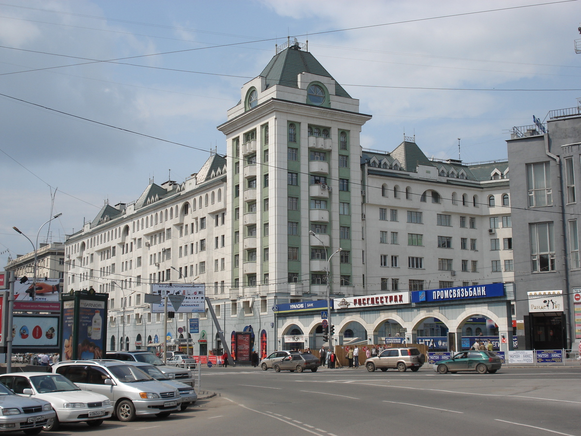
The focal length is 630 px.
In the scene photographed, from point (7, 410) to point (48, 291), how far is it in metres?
58.5

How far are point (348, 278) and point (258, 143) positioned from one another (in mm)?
16970

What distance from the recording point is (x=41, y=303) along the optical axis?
117 ft

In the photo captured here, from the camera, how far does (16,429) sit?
13.4 m

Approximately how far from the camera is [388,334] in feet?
200

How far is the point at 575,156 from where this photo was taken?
4500cm

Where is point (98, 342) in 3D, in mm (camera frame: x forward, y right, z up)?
(25594, -7754, -5016)

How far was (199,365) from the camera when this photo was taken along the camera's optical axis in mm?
24484

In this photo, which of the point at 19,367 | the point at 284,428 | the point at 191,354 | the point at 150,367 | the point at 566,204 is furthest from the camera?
the point at 191,354

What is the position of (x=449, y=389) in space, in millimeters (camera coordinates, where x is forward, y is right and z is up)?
(23750, 5961, -6433)

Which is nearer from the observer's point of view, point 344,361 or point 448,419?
point 448,419

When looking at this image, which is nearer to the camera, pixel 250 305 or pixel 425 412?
pixel 425 412

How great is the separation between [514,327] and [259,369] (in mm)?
22030

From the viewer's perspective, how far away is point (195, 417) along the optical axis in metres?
17.5

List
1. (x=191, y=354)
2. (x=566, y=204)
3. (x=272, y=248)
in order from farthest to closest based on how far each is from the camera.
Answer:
(x=191, y=354), (x=272, y=248), (x=566, y=204)

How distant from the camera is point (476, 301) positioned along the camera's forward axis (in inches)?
1746

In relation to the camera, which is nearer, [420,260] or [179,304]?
[179,304]

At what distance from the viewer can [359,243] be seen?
67.4 m

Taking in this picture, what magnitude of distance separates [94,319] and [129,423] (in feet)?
32.5

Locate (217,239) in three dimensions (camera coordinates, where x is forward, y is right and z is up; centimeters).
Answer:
(7406, -852, -252)

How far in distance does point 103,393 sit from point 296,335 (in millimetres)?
42911

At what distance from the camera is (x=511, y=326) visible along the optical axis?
138 feet

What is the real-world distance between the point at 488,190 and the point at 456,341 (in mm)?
39044
